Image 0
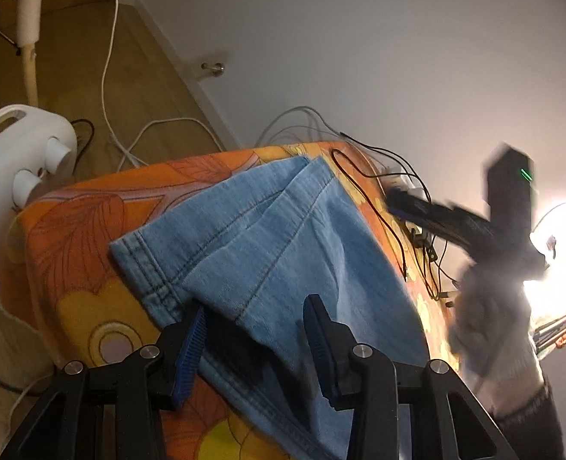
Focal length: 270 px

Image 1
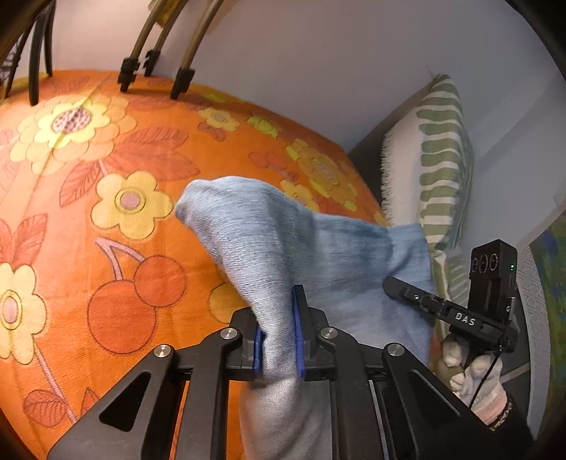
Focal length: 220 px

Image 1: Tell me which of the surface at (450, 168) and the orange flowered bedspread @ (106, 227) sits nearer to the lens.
the orange flowered bedspread @ (106, 227)

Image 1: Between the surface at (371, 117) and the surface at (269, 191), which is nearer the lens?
the surface at (269, 191)

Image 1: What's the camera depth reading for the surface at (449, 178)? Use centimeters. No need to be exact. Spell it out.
thirty-eight centimetres

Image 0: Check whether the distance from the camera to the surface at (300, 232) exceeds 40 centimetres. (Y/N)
N

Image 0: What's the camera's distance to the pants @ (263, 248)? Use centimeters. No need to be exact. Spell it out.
fifteen centimetres

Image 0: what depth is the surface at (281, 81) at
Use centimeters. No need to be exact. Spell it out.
sixty-one centimetres

